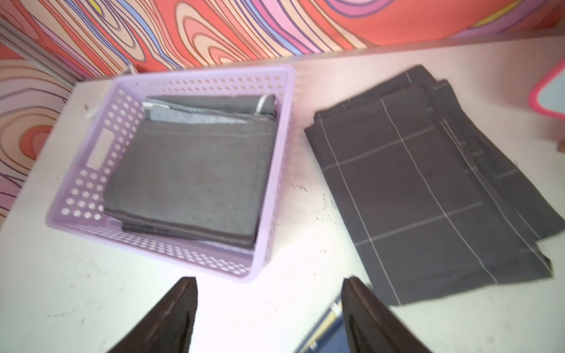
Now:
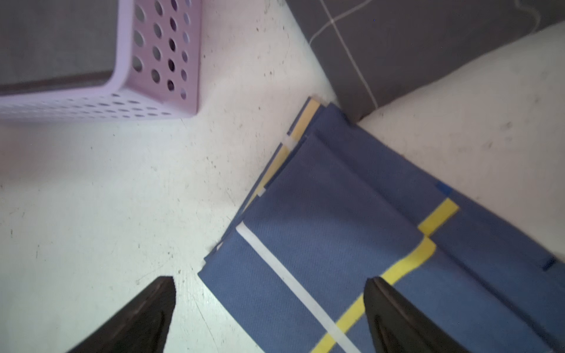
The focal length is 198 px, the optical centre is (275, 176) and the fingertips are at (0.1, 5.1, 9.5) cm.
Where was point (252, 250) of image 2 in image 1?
out of view
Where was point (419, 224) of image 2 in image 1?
out of view
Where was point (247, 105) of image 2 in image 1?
[307, 270]
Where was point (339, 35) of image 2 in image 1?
[375, 250]
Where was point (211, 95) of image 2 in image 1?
[279, 252]
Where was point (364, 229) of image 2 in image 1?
out of view
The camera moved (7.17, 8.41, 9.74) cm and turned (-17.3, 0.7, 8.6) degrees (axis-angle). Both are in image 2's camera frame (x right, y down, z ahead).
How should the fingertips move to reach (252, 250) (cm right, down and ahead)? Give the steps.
Match in image 1: out of view, so can't triangulate
Depth by eye ≈ 16.7 cm
Right of the camera ≈ -1.9 cm
Down from the camera ≈ 5.8 cm
Offset = (right, down, depth) - fingertips = (-1.9, 5.8, 16.7) - (0.1, 5.1, 9.5) = (-2.0, 0.7, 7.2) cm
Between the fingers? no
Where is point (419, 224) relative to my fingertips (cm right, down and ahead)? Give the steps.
Match in image 1: out of view, so can't triangulate
Depth by eye ≈ 14.0 cm
Right of the camera ≈ 10.2 cm
Down from the camera ≈ 3.2 cm
Offset = (right, down, depth) - fingertips = (10.2, 3.2, 14.0) - (0.1, 5.1, 9.5) = (10.1, -1.9, 4.5) cm
Between the fingers? no
